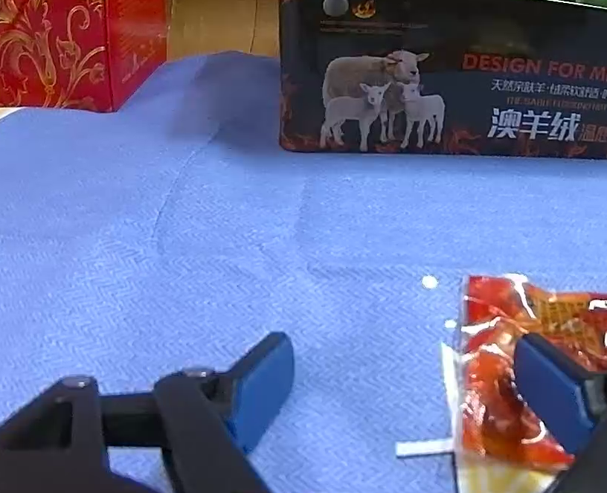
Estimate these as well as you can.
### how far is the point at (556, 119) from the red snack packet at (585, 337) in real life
14.1 cm.

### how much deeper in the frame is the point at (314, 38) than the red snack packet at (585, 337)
7.6 cm.

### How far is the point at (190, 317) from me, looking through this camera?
18.0 cm.

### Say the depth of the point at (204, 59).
36.6 cm.

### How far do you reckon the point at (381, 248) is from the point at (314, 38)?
10.1 cm.

